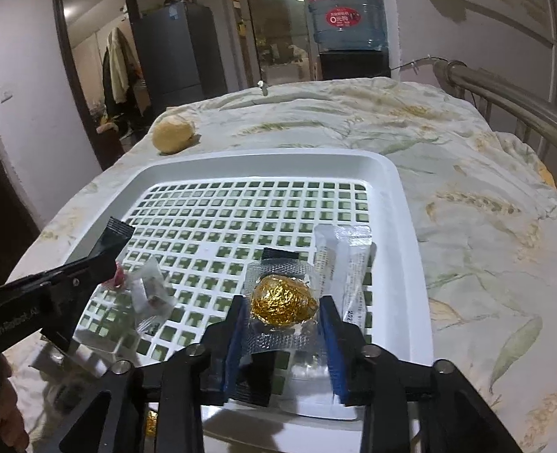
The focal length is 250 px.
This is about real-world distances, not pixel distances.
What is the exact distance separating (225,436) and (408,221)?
175 millimetres

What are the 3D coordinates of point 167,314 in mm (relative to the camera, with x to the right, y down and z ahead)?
(-78, 61, 158)

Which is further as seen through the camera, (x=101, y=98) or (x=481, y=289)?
(x=101, y=98)

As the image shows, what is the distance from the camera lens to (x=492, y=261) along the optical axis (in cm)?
15.1

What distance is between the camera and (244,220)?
22.5 cm

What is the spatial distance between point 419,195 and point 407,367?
199 mm

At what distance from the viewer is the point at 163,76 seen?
5.412 ft

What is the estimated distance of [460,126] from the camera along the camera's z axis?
33.2 centimetres

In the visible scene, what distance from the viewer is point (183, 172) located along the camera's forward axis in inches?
11.64

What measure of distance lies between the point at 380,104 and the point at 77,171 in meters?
1.678

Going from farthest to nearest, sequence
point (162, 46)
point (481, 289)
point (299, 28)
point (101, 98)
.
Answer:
point (101, 98)
point (299, 28)
point (162, 46)
point (481, 289)

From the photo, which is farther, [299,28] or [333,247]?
[299,28]

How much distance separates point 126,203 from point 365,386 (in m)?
0.311

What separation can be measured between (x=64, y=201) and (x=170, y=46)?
1.369 m

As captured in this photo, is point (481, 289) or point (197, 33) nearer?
point (481, 289)

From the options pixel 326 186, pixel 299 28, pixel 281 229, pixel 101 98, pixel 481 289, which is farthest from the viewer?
pixel 101 98

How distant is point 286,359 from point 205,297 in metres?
0.076

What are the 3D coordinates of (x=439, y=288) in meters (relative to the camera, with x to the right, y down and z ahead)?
(0.116, 0.043, 0.150)

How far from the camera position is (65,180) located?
1116mm

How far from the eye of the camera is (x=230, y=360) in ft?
0.244

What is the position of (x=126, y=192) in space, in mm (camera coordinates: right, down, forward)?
(-190, -44, 274)

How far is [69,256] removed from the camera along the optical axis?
191 millimetres

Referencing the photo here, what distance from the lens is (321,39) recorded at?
0.693 m
